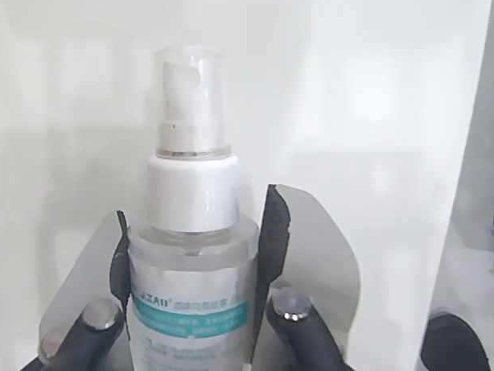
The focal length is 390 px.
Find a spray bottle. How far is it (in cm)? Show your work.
Pixel: (191, 254)
Endpoints: (131, 260), (254, 262)
Size in pixels = √((254 - 131)² + (262 - 260)²) = 123 px
Actual size ≈ 3.4 cm
Distance = focal length × actual size / size in pixels = 390 × 3.4 / 123 = 10.8 cm
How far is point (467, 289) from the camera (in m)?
0.696
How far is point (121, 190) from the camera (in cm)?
15.4
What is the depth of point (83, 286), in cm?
10.0
